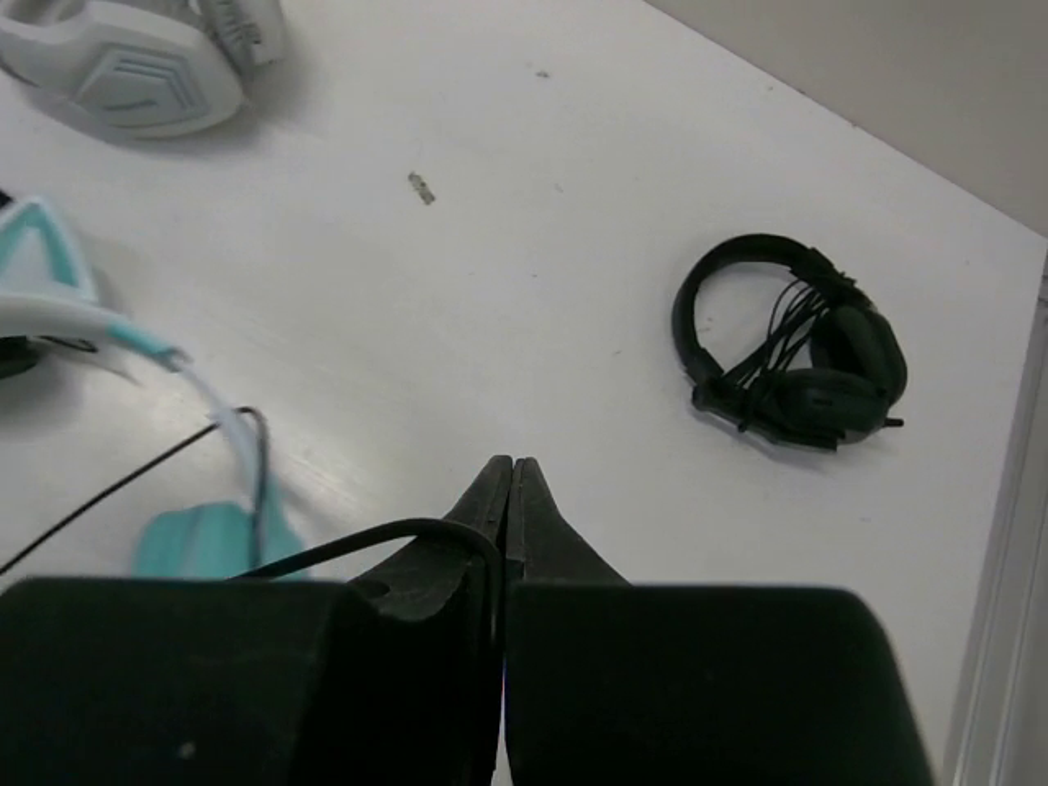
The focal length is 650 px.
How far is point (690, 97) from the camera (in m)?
0.604
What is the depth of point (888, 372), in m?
0.476
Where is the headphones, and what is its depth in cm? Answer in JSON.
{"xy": [827, 405], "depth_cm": 46.1}
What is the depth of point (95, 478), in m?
0.407
